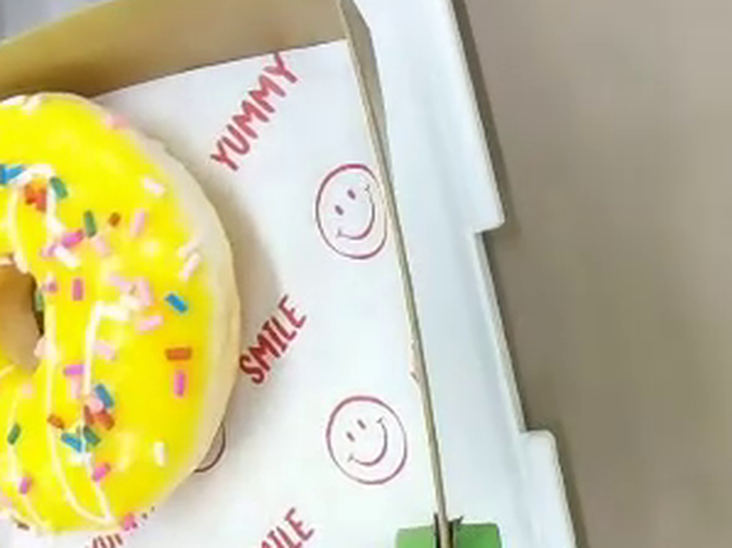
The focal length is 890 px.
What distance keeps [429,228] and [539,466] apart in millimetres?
127

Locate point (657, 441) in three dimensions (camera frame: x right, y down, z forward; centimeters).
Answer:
(14.0, 8.0, 40.4)

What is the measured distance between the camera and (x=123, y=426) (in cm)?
15.7

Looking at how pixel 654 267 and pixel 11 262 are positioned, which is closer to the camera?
pixel 11 262

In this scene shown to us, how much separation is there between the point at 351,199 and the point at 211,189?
31 mm

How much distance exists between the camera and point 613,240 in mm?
402

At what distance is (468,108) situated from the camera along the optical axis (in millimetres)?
398

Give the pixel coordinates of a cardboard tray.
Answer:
(346, 204)

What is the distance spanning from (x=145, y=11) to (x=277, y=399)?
8.3 centimetres

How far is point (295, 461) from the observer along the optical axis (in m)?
0.18

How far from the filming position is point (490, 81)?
41.8 centimetres

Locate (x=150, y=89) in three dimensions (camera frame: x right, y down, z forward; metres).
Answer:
(-0.047, -0.040, 0.187)

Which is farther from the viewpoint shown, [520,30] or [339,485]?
[520,30]

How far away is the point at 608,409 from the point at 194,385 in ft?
0.97

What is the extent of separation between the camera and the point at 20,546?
0.21 meters

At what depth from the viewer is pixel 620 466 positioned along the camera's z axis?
0.41 meters

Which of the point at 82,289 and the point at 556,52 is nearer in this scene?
the point at 82,289

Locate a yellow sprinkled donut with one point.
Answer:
(52,311)

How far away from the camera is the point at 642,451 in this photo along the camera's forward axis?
1.341ft
